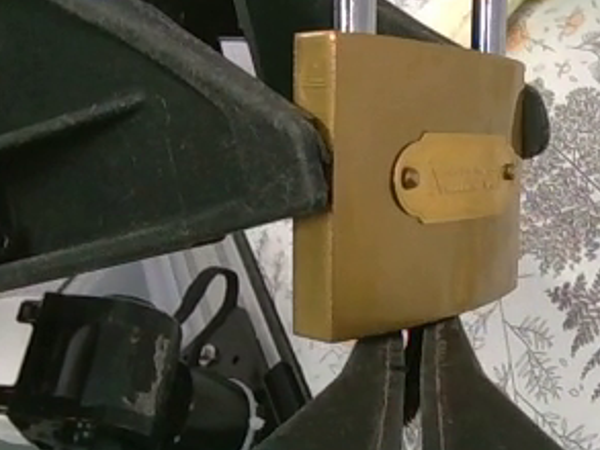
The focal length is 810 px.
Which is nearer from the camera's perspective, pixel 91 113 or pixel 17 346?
pixel 91 113

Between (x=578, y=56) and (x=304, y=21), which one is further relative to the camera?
(x=578, y=56)

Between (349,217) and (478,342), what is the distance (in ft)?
1.04

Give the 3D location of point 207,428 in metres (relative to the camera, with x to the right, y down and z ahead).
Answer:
(-0.050, 0.115, 0.465)

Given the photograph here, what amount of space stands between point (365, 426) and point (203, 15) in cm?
13.9

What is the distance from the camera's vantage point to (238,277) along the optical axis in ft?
1.94

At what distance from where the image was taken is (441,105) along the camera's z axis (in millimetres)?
126

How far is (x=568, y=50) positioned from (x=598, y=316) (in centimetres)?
17.8

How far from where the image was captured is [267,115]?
0.375 ft

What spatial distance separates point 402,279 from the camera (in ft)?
0.41

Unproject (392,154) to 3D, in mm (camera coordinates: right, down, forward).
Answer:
(14, -11, 121)

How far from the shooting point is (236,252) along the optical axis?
609 mm

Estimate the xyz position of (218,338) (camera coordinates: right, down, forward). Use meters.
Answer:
(-0.053, 0.077, 0.558)

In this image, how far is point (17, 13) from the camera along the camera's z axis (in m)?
0.15

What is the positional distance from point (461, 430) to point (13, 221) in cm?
10.3

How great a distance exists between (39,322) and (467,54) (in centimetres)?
34.4

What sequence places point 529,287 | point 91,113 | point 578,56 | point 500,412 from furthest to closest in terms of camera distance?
1. point 578,56
2. point 529,287
3. point 91,113
4. point 500,412

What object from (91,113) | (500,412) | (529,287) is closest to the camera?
(500,412)

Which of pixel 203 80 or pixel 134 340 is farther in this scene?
pixel 134 340

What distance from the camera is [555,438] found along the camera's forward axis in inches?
14.09

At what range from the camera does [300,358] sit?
1.667 feet

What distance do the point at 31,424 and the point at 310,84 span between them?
13.35 inches

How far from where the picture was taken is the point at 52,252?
14.4 centimetres
